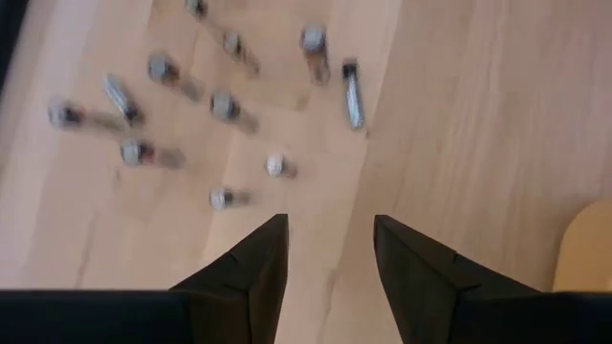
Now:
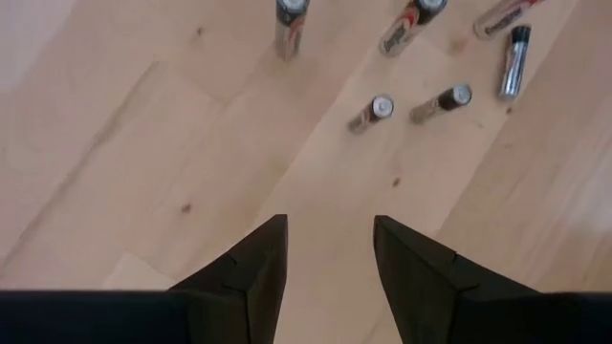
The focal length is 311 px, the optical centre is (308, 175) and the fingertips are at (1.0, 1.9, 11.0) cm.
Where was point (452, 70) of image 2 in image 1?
[306, 122]
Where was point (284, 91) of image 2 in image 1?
[184, 192]
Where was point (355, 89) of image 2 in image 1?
[235, 170]
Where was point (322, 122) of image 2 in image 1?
[218, 205]
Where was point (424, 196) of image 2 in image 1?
[318, 235]
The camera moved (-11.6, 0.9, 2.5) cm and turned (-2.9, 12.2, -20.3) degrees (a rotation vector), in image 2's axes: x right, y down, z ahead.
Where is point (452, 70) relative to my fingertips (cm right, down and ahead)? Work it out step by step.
Same point in image 1: (306, 122)
Lens distortion: small
With the camera's turn undone = (306, 122) rotated by (2.9, -12.2, 20.3) degrees = (262, 96)
Disparity in x = 262 - 452 = -190 px
Pixels from centre = 262 - 308 = -46 px
Depth = (focal length * move right - pixels from centre * move ahead) / disparity = (311 * (-11.6) - (-46) * 2.5) / (-190) = (-3607.6 - (-115)) / (-190) = -3492.6 / (-190) = 18.4 cm
Right of the camera = (x - centre x) * depth / focal length = (452 - 308) * 18.4 / 311 = 8.5 cm
Down from the camera = (y - centre y) * depth / focal length = (70 - 175) * 18.4 / 311 = -6.2 cm
Offset = (right, down, depth) - fingertips = (8.5, -6.2, 18.4) - (1.0, 1.9, 11.0) = (7.5, -8.1, 7.4) cm
Would the fingertips close on that exact spot? no
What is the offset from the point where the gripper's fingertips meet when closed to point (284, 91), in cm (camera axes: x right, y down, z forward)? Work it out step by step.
Same point in image 1: (184, 192)
Lens distortion: small
With the camera's turn undone = (184, 192) rotated by (2.9, -12.2, 20.3) degrees = (105, 116)
Disparity in x = 105 - 284 = -179 px
Pixels from centre = 105 - 308 = -203 px
Depth = (focal length * move right - pixels from centre * move ahead) / disparity = (311 * (-11.6) - (-203) * 2.5) / (-179) = (-3607.6 - (-507.5)) / (-179) = -3100.1 / (-179) = 17.3 cm
Right of the camera = (x - centre x) * depth / focal length = (284 - 308) * 17.3 / 311 = -1.3 cm
Down from the camera = (y - centre y) * depth / focal length = (91 - 175) * 17.3 / 311 = -4.7 cm
Offset = (right, down, depth) - fingertips = (-1.3, -4.7, 17.3) - (1.0, 1.9, 11.0) = (-2.3, -6.6, 6.3) cm
Would the fingertips close on that exact spot? no
